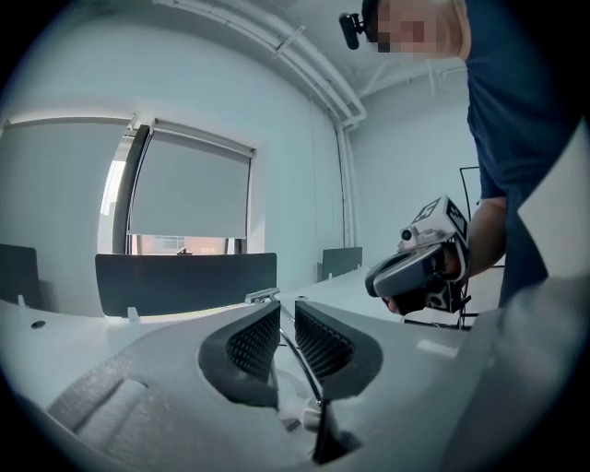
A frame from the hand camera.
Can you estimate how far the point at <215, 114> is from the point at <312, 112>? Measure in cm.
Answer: 122.5 centimeters.
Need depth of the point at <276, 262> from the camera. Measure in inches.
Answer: 29.7 inches.
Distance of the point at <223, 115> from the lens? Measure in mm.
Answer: 675 millimeters.
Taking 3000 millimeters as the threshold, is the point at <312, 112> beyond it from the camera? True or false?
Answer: False.
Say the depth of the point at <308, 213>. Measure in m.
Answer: 1.126 meters.
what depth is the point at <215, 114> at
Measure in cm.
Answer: 63.7 centimeters.
